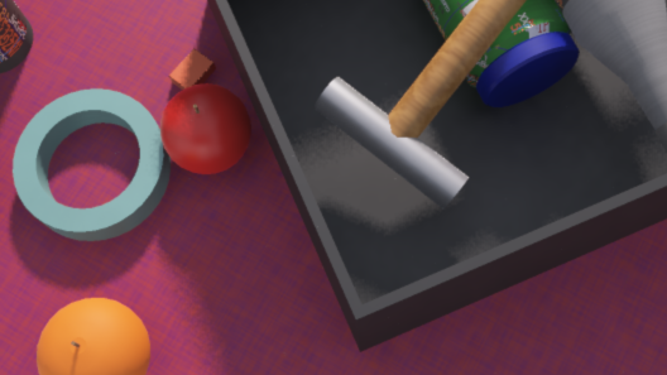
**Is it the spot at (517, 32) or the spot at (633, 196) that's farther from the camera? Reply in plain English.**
It would be the spot at (517, 32).

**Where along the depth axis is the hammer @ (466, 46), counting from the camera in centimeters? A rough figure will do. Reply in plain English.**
Estimated at 57 centimeters.

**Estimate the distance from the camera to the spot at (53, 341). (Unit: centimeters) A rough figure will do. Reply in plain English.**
Estimated at 54 centimeters.

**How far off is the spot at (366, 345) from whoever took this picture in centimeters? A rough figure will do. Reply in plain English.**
The camera is 58 centimeters from the spot at (366, 345).

